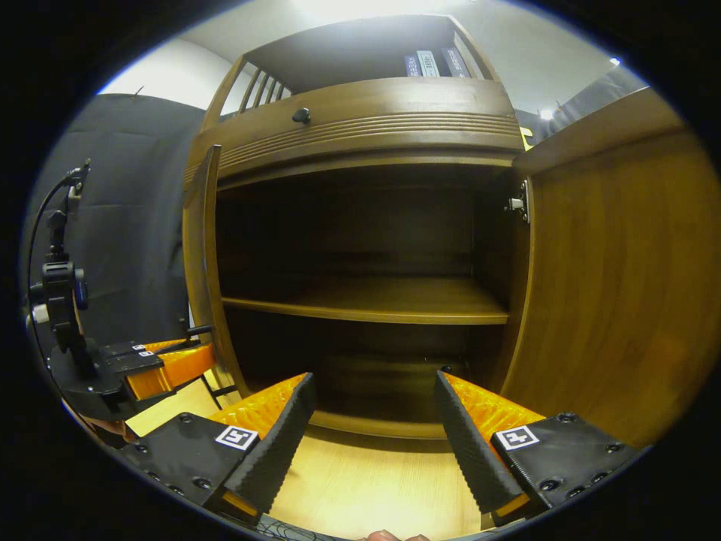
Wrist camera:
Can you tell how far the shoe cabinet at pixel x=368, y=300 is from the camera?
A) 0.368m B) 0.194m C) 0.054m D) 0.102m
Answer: A)
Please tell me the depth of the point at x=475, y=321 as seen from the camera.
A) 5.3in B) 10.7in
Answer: B)
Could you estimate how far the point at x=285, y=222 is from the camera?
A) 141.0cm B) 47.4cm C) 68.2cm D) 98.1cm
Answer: C)
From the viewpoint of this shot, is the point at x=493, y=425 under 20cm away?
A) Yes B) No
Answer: A)
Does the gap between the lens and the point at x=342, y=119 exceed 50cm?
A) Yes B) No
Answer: B)
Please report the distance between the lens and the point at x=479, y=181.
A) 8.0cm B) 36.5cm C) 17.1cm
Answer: B)
